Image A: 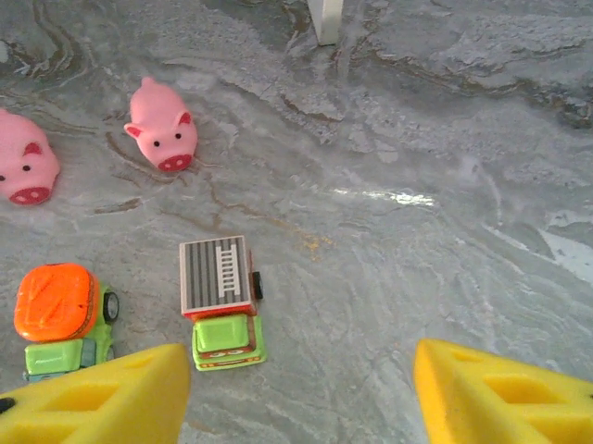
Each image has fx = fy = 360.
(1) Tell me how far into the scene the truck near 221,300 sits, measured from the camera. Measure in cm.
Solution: Roughly 13.5 cm.
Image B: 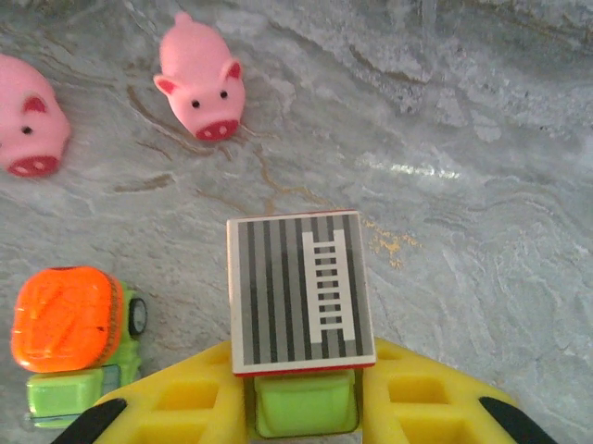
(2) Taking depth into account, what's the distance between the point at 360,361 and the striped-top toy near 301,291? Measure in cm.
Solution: Roughly 1.6 cm.
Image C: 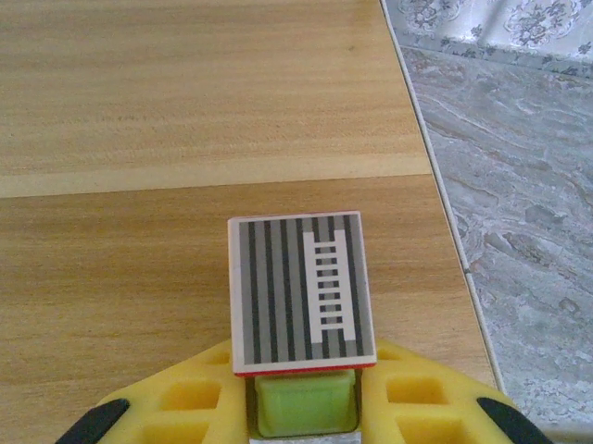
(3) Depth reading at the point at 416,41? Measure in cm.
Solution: Roughly 41.6 cm.
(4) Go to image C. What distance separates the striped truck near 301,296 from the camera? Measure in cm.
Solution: Roughly 6.7 cm.
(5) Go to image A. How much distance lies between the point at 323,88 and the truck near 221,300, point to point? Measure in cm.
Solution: Roughly 15.0 cm.
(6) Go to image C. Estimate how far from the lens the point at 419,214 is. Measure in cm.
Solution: Roughly 12.3 cm.
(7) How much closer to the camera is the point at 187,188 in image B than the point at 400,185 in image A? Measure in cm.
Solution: 4.9 cm.
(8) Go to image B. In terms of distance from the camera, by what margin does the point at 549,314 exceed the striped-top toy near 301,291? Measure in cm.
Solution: Roughly 6.9 cm.
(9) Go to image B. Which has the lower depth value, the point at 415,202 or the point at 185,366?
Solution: The point at 185,366.
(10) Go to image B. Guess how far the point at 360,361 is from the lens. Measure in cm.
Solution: Roughly 6.4 cm.
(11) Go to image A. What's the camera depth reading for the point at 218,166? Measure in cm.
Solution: Roughly 20.0 cm.
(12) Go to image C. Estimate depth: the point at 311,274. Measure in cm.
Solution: Roughly 6.8 cm.
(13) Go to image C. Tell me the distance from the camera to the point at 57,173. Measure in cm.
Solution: Roughly 12.8 cm.
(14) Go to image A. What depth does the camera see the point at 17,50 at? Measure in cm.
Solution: Roughly 23.1 cm.
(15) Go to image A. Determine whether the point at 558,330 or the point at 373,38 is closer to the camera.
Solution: The point at 558,330.
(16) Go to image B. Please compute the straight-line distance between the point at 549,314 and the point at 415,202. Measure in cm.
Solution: Roughly 6.5 cm.
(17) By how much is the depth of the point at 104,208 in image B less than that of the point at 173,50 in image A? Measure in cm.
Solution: 8.8 cm.
